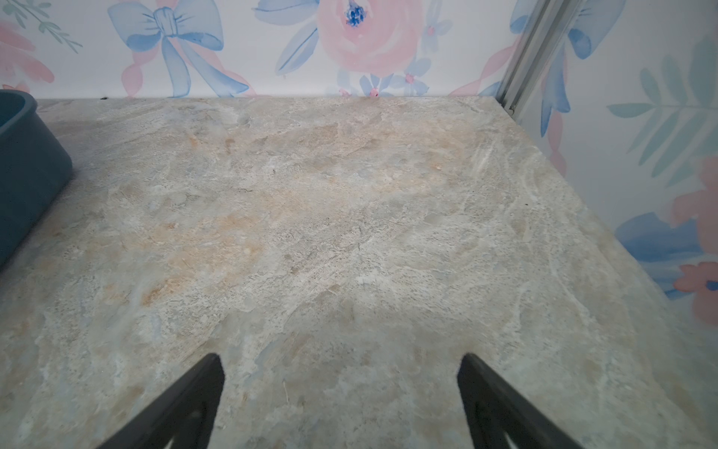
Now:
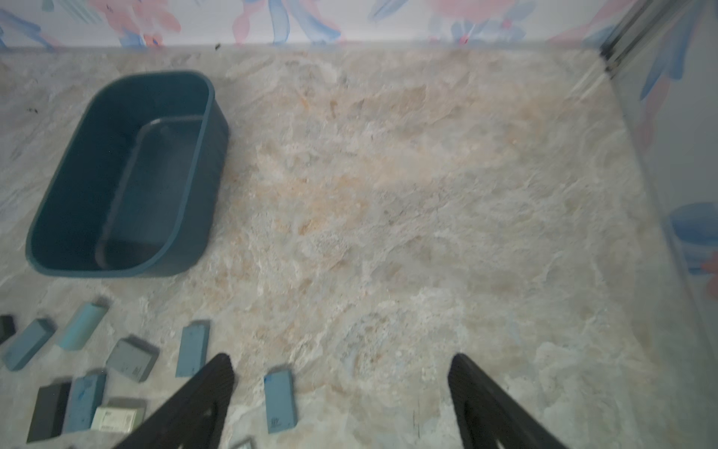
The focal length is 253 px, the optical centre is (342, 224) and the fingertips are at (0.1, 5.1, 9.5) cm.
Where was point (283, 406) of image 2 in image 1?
out of view
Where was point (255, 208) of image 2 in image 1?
[77, 272]
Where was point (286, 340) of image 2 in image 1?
out of view
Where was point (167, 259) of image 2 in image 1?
out of view
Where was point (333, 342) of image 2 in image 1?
out of view
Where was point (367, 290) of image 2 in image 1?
[247, 392]
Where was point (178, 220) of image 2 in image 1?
out of view
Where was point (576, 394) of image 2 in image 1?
out of view
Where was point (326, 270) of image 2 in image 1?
[176, 363]
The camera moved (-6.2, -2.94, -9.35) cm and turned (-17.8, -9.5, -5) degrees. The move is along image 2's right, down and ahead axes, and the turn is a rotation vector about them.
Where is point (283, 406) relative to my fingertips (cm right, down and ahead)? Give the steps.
Match in image 1: out of view, so can't triangulate
Depth by eye ≈ 23.6 cm
Right of the camera ≈ -5.5 cm
Down from the camera ≈ 15.9 cm
Offset = (right, down, depth) - fingertips = (-5.5, 15.9, 23.6) - (0.1, 5.1, 9.5) = (-5.6, 10.8, 14.1) cm
Is that point where the fingertips would close? no
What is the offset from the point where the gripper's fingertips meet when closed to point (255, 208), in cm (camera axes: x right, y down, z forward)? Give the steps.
Match in image 1: (77, 272)
Lens distortion: small
Corrected for the turn = (77, 272) rotated by (17.8, 9.5, 5) degrees = (152, 173)
Disparity in x = 152 - 255 = -103 px
Pixels from centre = 152 - 342 = -190 px
Depth = (focal length * move right - pixels from centre * move ahead) / disparity = (253 * (-6.2) - (-190) * (-9.35)) / (-103) = (-1568.6 - 1776.5) / (-103) = -3345.1 / (-103) = 32.5 cm
Right of the camera ≈ -11.1 cm
Down from the camera ≈ -1.8 cm
Offset = (right, down, depth) - fingertips = (-11.1, -1.8, 32.5) - (0.1, 5.1, 9.5) = (-11.2, -6.9, 23.0) cm
Is that point where the fingertips would close? no
